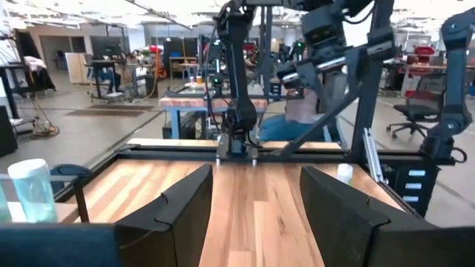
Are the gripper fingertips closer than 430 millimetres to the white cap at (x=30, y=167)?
yes
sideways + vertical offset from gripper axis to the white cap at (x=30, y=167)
left by 200 millimetres, down by 46 millimetres
